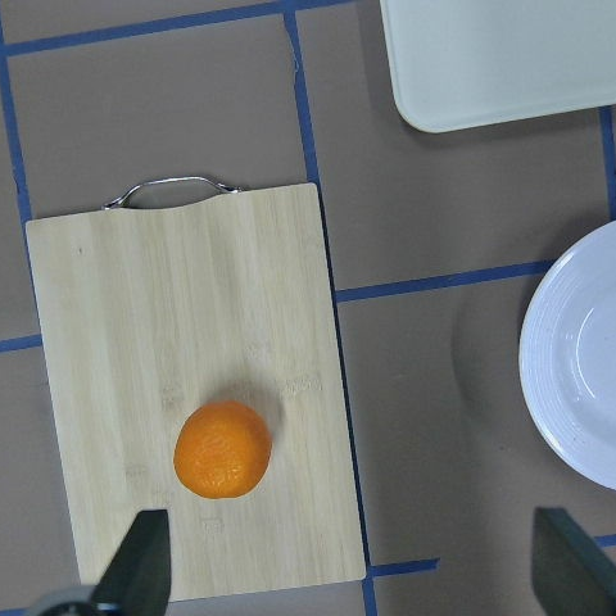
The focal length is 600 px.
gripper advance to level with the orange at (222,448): 254 mm
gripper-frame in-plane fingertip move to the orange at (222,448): 69 mm to the left and 70 mm down
